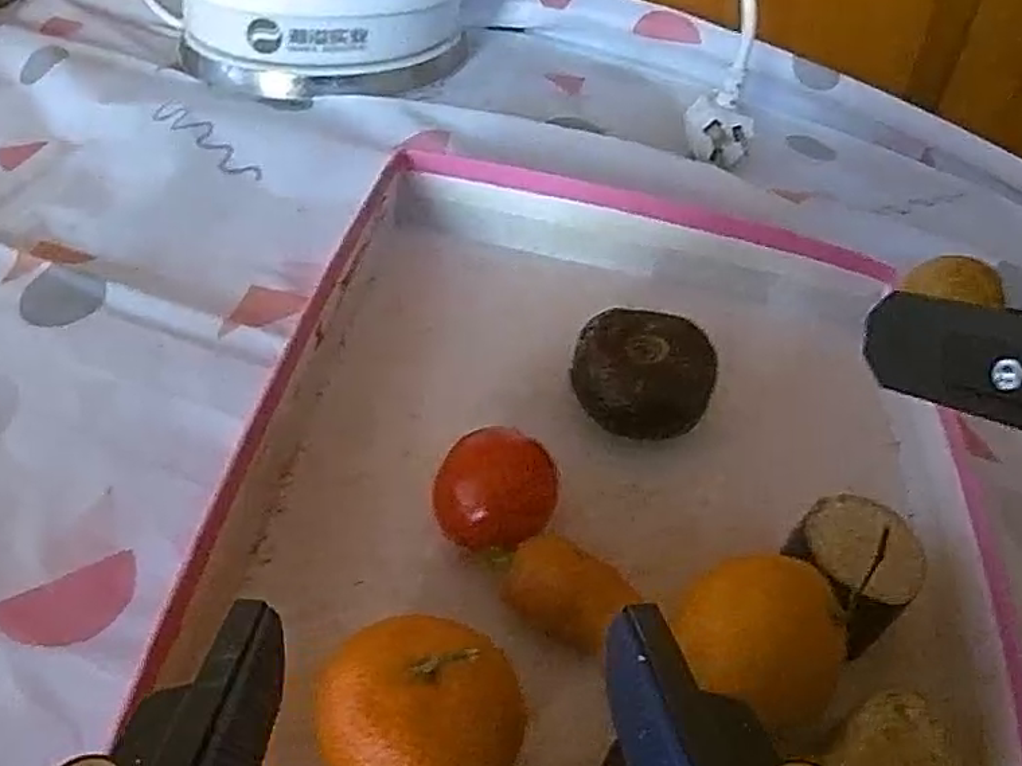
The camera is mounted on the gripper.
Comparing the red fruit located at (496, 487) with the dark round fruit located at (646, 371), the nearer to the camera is the red fruit.
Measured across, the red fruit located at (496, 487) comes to 2.8 centimetres.
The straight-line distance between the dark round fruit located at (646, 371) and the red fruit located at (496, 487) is 6.0 centimetres.
